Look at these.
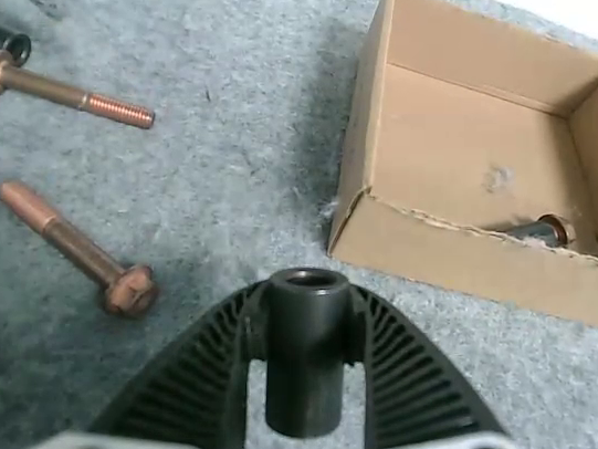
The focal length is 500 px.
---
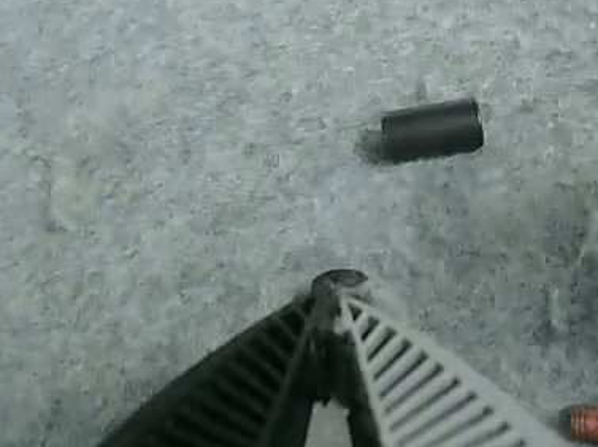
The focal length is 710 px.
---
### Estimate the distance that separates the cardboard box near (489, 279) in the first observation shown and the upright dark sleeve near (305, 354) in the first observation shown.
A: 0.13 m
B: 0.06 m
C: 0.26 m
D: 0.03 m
A: 0.13 m

